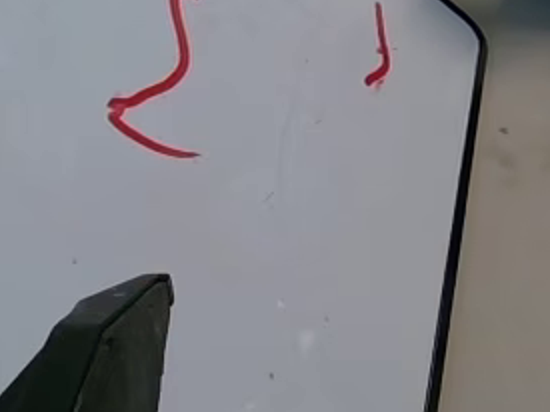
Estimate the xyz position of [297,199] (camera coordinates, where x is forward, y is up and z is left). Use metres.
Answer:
(0.141, 0.001, -0.004)

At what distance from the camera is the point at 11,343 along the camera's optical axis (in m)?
0.10

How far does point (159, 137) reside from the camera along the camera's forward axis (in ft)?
0.42

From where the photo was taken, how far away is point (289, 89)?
0.509ft

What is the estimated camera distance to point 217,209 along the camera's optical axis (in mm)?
128

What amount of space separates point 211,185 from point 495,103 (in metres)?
0.10

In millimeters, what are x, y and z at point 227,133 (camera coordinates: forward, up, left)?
(138, 12, 8)

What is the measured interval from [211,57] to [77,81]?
0.03 meters

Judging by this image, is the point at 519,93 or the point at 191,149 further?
the point at 519,93

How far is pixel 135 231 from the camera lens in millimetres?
116

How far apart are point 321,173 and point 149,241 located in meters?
0.04

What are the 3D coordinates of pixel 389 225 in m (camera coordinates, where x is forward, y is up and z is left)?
(0.154, -0.004, -0.022)

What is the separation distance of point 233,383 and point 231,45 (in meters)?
0.07

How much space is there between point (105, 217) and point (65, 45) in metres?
0.03

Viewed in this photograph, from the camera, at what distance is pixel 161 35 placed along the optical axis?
14.0cm

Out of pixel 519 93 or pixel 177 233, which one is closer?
pixel 177 233

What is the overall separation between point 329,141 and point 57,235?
0.209 feet

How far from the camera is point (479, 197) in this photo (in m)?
0.18

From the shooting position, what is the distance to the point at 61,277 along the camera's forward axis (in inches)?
4.14

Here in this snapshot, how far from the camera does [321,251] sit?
0.14m
